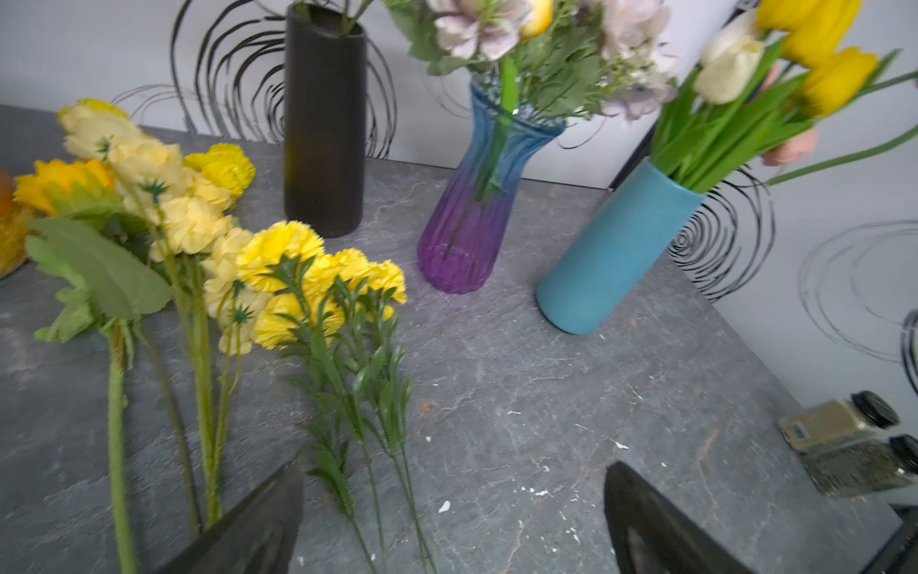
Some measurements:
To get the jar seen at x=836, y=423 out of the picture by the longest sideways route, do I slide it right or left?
left

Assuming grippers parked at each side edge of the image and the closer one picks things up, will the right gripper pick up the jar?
yes

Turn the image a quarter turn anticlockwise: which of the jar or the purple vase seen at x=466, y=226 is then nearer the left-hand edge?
the purple vase

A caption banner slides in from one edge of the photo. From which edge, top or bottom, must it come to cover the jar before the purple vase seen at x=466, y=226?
bottom

